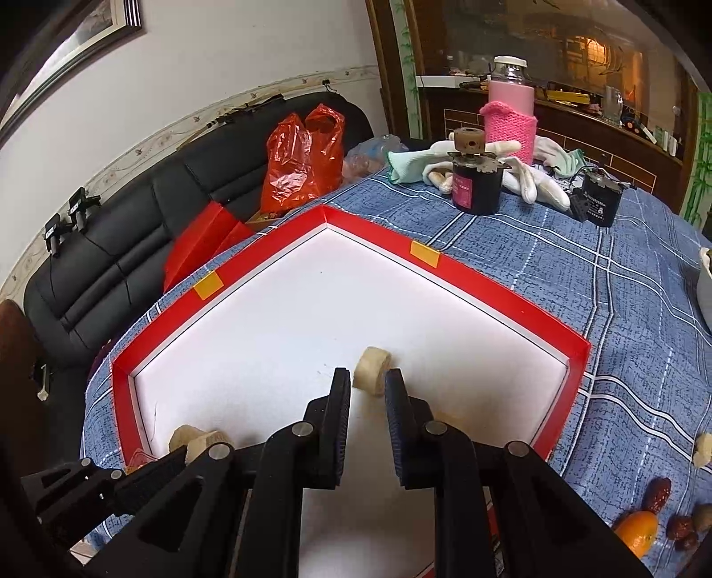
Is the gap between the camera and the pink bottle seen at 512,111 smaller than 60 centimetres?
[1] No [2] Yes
2
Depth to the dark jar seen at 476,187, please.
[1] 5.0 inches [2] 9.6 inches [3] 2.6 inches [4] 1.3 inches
2
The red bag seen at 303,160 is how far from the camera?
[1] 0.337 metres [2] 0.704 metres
2
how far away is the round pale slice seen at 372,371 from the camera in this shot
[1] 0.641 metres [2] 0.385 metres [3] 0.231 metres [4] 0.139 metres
4
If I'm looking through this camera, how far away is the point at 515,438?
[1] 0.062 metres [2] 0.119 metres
2
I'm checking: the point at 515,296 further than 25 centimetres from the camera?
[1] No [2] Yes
1
